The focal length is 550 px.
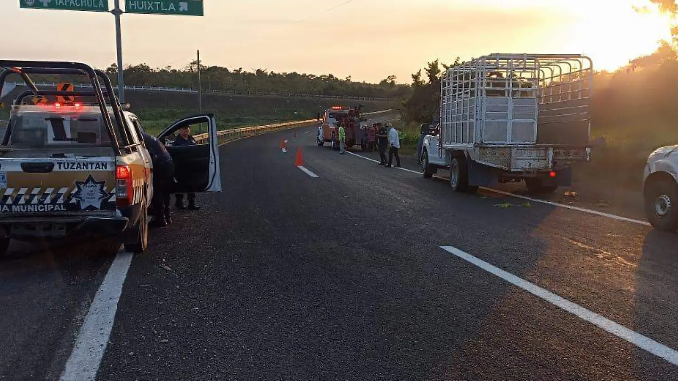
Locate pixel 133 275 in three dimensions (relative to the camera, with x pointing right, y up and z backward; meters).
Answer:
(-2.21, -0.92, -5.79)

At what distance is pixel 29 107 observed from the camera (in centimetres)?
697

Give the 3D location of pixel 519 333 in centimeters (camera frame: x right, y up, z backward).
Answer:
(139, -110, -435)

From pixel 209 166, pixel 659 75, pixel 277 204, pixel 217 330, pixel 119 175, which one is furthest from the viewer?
pixel 659 75

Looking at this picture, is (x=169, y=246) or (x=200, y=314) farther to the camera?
(x=169, y=246)

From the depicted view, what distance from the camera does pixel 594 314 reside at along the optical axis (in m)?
4.82

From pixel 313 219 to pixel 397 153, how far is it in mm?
11811

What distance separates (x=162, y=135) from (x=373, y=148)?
2133cm

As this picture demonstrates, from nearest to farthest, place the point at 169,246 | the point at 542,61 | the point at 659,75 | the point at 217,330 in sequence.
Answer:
the point at 217,330 < the point at 169,246 < the point at 542,61 < the point at 659,75

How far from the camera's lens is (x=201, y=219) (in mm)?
9226

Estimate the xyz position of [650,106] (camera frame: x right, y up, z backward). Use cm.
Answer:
(1447, 392, -2623)

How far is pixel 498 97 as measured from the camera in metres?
12.4

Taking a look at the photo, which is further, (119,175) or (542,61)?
(542,61)

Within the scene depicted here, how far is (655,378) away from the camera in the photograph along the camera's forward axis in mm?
3665

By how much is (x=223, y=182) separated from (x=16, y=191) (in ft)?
28.6

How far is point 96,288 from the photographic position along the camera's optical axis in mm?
5319

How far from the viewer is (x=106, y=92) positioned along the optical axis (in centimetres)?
762

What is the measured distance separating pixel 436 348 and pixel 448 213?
6.22m

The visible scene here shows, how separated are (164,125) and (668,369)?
5724 centimetres

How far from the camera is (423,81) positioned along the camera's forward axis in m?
45.5

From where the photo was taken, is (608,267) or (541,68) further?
(541,68)

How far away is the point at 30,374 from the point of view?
3.52 m

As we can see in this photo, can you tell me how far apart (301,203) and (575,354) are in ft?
24.0
